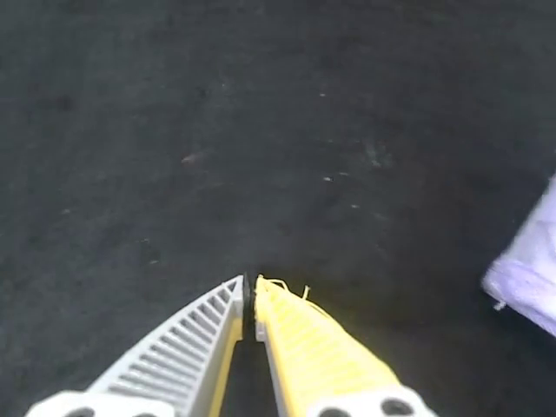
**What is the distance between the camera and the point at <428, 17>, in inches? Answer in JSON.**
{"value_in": 6.1}

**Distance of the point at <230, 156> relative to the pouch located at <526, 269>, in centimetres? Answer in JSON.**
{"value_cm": 11.0}

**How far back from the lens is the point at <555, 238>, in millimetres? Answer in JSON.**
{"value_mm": 134}

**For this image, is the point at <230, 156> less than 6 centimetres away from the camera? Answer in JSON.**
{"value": false}

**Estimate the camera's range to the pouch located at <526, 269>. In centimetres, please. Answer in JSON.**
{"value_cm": 13.4}

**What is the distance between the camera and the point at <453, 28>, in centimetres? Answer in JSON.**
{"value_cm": 15.4}

